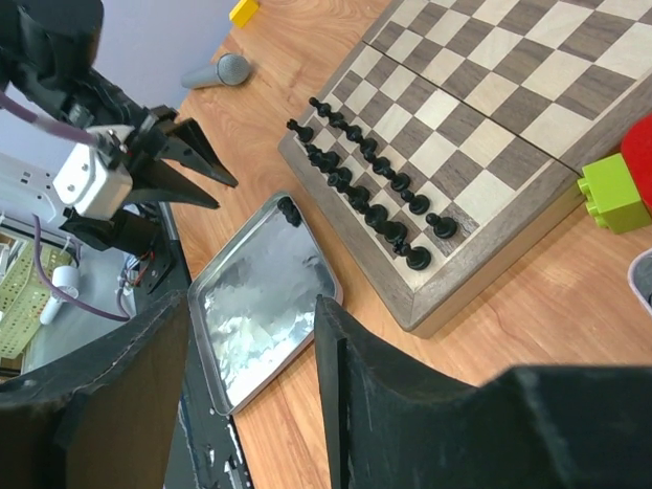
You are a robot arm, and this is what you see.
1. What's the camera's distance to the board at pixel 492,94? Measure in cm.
32.4 cm.
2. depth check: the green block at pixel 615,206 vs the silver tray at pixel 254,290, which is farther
The silver tray.
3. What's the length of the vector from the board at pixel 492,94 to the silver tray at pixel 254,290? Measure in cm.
28.6 cm.
